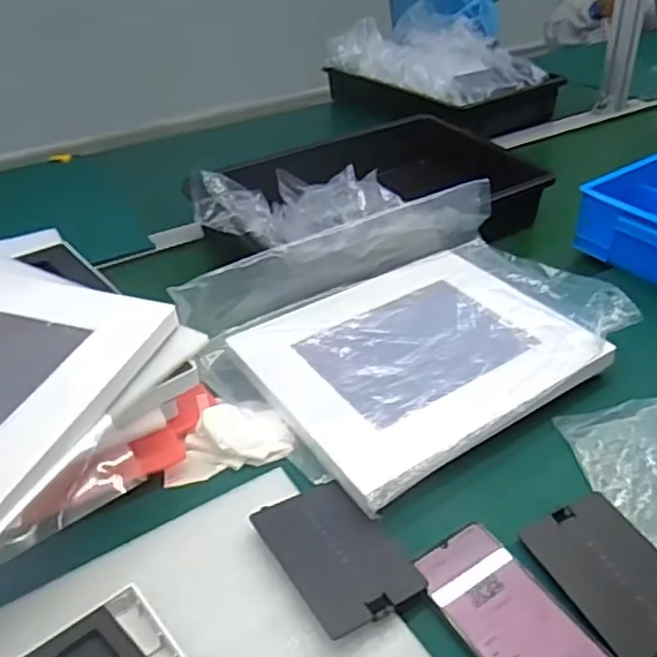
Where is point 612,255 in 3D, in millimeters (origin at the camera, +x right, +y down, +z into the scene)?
(345, -89, 794)

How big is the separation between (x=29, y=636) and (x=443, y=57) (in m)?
1.050

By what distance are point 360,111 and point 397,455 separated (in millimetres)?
954

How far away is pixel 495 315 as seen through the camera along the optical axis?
69.0 centimetres

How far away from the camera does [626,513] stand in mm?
529

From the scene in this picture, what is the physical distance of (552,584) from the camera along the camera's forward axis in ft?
1.566

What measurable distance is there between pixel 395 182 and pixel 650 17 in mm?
1453

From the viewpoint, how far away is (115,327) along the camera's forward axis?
0.567 m

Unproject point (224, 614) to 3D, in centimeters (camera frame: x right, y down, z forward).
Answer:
(-7.2, 19.8, 47.6)

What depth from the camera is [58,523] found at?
1.502ft

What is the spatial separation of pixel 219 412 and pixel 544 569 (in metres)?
0.299

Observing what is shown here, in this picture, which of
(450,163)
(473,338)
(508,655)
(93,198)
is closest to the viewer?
(508,655)

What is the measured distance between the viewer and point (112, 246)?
1.300m

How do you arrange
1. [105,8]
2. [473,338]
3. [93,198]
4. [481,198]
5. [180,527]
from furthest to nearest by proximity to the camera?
[105,8]
[93,198]
[481,198]
[473,338]
[180,527]

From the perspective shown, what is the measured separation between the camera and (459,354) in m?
0.648

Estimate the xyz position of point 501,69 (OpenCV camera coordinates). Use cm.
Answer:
(31.0, -46.3, 116.3)

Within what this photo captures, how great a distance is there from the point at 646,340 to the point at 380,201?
366mm

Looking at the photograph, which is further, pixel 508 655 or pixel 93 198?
pixel 93 198

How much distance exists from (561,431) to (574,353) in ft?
0.258

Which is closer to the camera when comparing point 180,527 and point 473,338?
point 180,527

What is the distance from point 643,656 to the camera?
0.434m

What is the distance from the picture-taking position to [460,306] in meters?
0.711
